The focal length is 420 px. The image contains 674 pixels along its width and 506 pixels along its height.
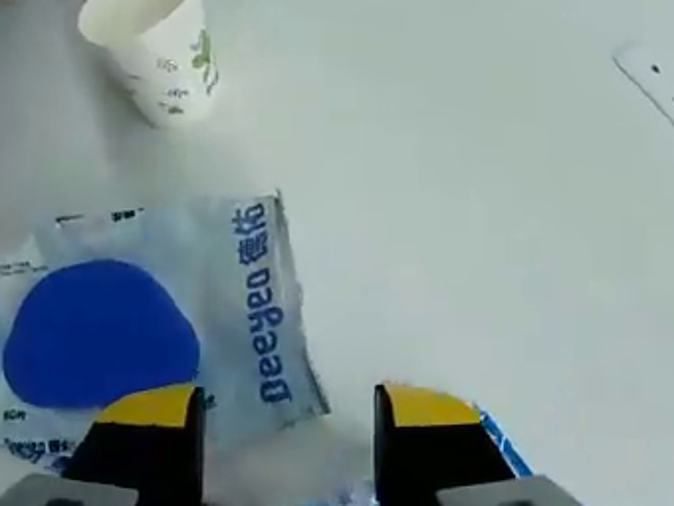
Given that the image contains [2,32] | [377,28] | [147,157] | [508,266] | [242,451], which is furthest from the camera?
[2,32]

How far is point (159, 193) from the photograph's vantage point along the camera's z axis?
208 mm

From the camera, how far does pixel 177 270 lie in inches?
7.30

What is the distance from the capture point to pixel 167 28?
0.505ft

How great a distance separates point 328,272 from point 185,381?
0.265ft

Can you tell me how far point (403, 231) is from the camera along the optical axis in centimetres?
19.9

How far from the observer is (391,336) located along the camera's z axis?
0.594 feet

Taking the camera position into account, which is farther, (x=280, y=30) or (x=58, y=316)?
(x=280, y=30)

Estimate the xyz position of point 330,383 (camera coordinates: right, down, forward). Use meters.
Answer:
(-0.002, 0.056, 0.174)

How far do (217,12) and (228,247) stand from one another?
7.71 inches

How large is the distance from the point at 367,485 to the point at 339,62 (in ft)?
0.75

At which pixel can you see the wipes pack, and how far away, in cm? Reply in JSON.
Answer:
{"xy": [119, 332], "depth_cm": 17.1}

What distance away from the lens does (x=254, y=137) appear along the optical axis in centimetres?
22.0

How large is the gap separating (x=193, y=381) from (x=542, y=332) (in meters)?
0.16

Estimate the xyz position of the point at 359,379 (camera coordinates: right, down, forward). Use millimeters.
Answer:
(11, 55, 174)

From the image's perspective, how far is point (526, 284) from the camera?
187 mm

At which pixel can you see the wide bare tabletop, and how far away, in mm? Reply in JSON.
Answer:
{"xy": [476, 94], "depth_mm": 229}

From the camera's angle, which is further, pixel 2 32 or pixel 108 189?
pixel 2 32

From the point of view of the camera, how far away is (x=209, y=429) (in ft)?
0.52
